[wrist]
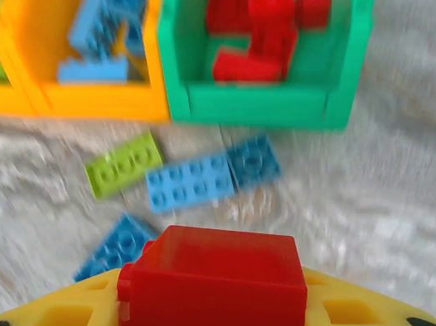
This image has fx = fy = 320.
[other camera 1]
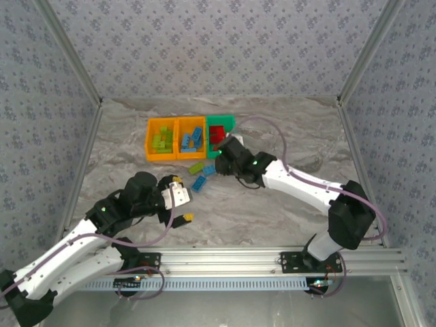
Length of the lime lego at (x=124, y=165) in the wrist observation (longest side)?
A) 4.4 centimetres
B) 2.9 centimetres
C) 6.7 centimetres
C)
